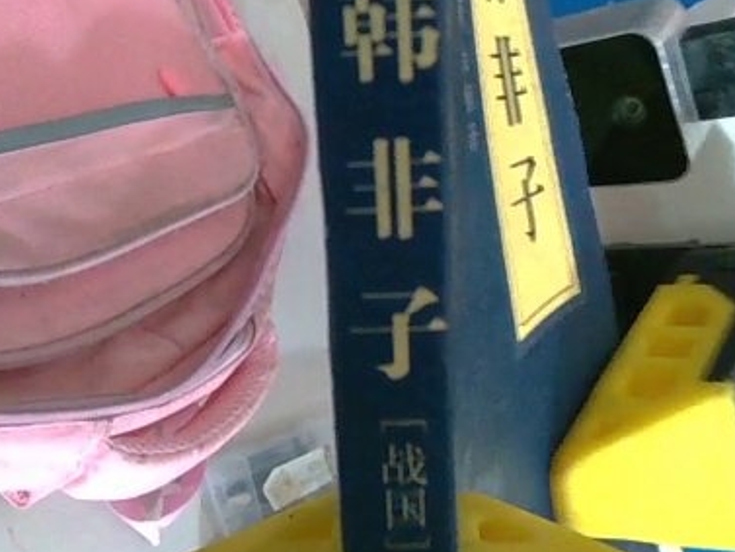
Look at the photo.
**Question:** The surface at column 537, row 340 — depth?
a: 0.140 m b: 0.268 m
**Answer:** a: 0.140 m

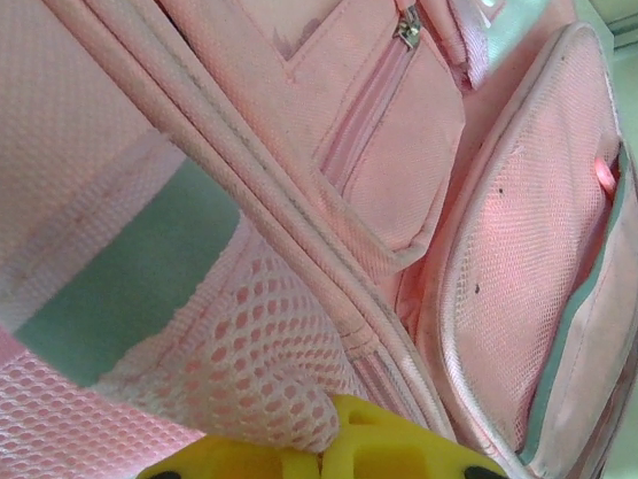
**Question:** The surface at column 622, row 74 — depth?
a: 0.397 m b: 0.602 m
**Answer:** b: 0.602 m

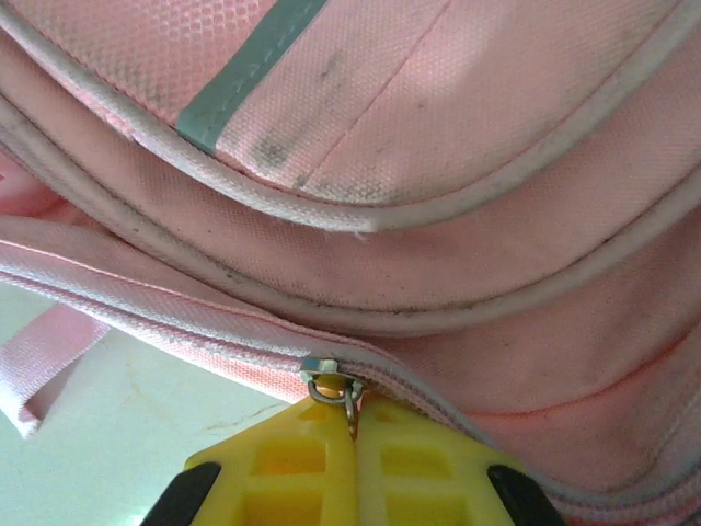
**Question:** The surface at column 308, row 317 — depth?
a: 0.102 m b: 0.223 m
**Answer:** a: 0.102 m

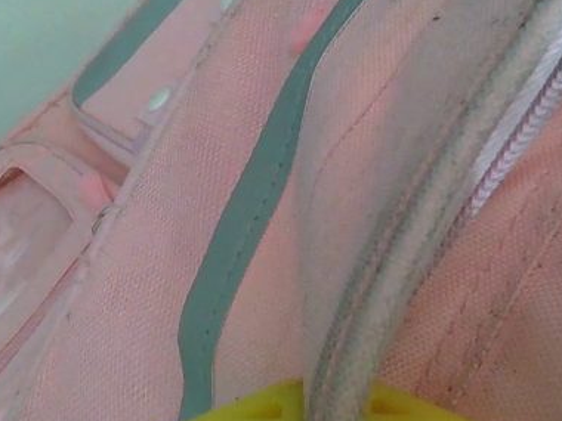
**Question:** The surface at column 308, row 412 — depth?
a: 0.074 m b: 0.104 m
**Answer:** a: 0.074 m

